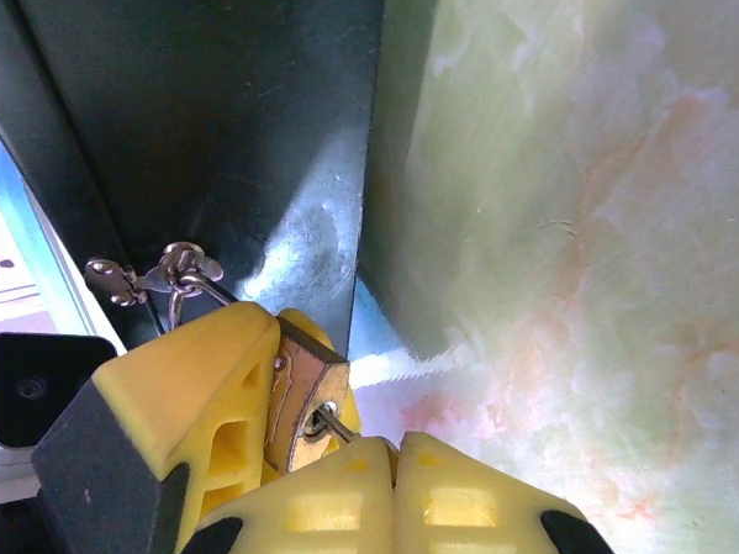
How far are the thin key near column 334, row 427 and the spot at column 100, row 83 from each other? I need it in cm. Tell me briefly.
approx 9.1cm
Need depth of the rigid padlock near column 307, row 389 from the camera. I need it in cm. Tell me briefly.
About 10.4cm.
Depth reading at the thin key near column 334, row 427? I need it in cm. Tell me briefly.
Somewhere near 10.9cm.
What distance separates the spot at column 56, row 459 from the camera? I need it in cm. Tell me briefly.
Roughly 11.2cm.
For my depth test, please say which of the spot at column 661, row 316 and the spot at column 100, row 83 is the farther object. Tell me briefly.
The spot at column 100, row 83 is further.
